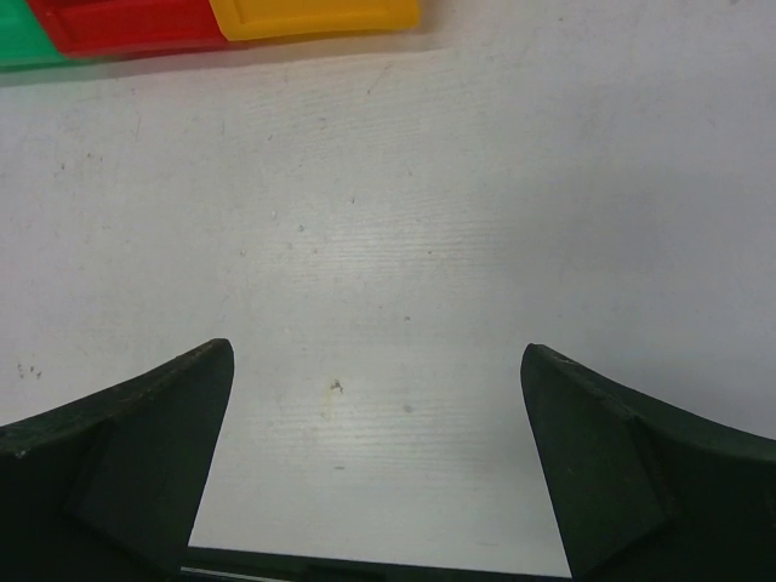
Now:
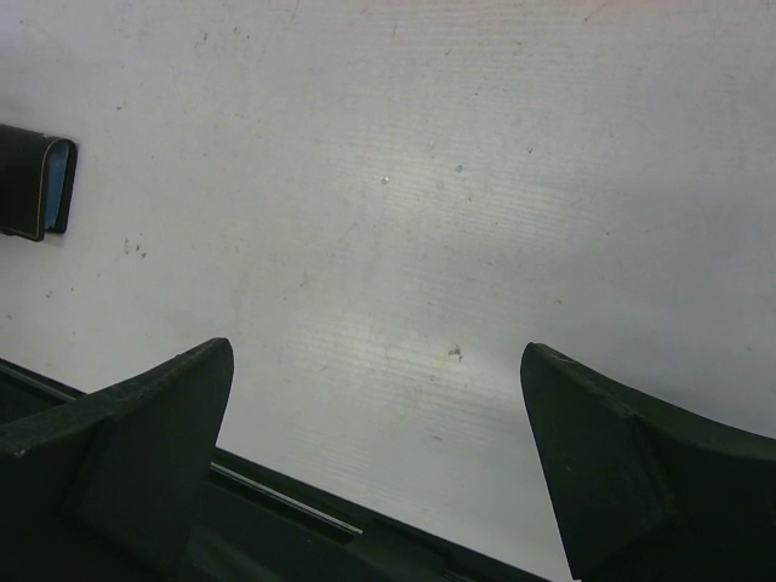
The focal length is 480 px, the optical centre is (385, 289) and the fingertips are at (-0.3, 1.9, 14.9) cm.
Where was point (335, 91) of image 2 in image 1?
[185, 188]
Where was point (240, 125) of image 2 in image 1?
[109, 235]
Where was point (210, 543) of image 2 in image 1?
out of view
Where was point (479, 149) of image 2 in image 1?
[313, 209]
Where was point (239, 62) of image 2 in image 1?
[97, 182]
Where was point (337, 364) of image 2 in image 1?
[239, 426]
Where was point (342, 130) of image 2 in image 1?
[198, 219]
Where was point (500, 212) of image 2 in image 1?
[342, 256]
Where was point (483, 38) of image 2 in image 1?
[294, 121]
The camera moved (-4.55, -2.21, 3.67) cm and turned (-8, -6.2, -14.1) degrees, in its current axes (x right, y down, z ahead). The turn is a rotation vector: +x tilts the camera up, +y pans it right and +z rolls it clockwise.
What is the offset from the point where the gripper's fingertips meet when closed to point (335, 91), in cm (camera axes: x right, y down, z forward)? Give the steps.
In image 1: (185, 188)
Lens distortion: small
With the camera's turn undone = (185, 188) rotated by (8, 6.2, 14.1) degrees = (274, 80)
Disparity in x = 274 − 335 = -61 px
Pixels from centre = 274 − 385 = -111 px
Depth = (focal length × move right − pixels from centre × move ahead) ÷ disparity = (480 × (-4.55) − (-111) × 3.67) ÷ (-61) = (-2184 − (-407.37)) ÷ (-61) = -1776.63 ÷ (-61) = 29.1 cm
Right of the camera ≈ -3.1 cm
Down from the camera ≈ -12.1 cm
Offset = (right, down, depth) − fingertips = (-3.1, -12.1, 29.1) − (-0.3, 1.9, 14.9) = (-2.8, -14.0, 14.2) cm
Between the fingers? no
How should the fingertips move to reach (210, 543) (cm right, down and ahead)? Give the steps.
In image 1: out of view, so can't triangulate
Depth ≈ 32.4 cm
Right of the camera ≈ -12.0 cm
Down from the camera ≈ 17.4 cm
Offset = (right, down, depth) − fingertips = (-12.0, 17.4, 32.4) − (-0.3, 1.9, 14.9) = (-11.7, 15.5, 17.5) cm
Between the fingers? no
